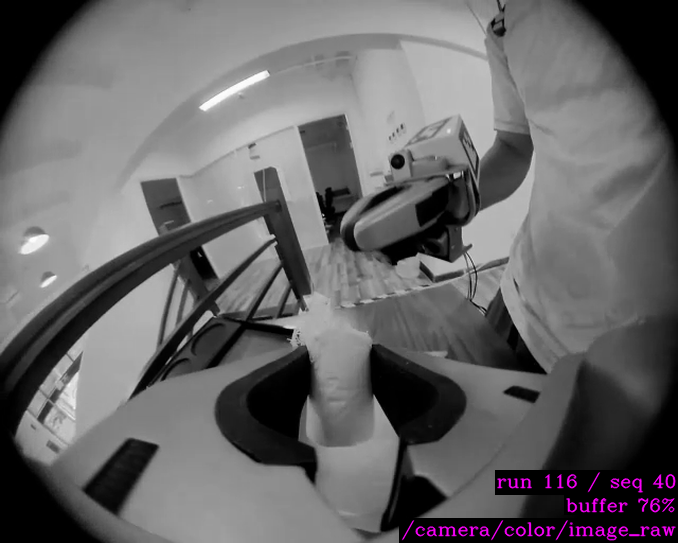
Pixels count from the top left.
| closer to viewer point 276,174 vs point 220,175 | point 276,174 |
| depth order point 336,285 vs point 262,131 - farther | point 262,131 |
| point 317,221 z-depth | 3.70 metres |
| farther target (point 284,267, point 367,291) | point 367,291 |
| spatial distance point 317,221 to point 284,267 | 2.67 metres |
